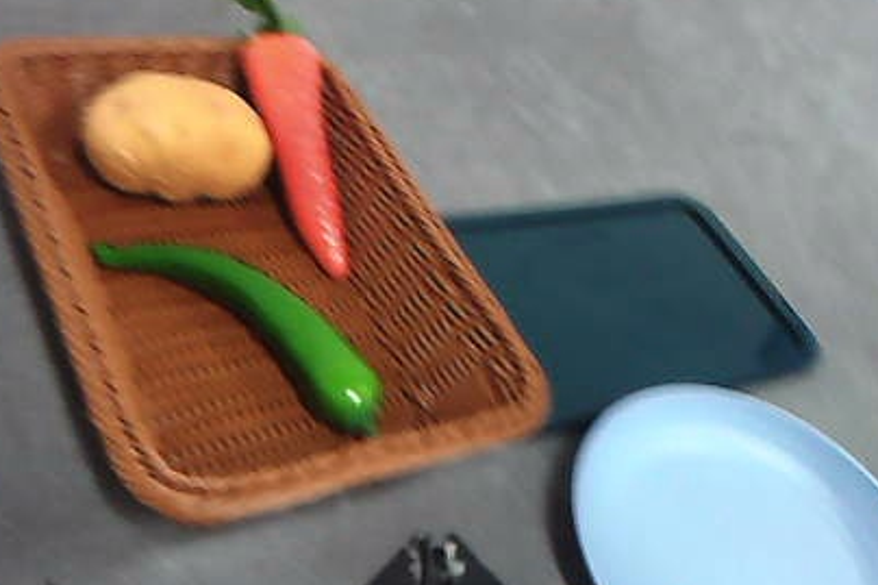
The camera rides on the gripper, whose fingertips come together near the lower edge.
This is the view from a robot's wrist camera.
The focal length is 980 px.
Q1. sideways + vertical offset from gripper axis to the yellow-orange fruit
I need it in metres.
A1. left 0.127 meters, up 0.008 meters

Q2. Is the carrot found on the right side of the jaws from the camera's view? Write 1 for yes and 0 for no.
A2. 0

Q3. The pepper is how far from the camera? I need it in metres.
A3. 0.460 meters

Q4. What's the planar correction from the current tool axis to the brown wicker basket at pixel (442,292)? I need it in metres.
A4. right 0.003 meters, down 0.062 meters

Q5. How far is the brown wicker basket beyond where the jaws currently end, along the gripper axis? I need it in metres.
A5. 0.349 meters

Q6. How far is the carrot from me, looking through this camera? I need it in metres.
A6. 0.518 meters

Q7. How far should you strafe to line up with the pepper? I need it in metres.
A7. left 0.083 meters

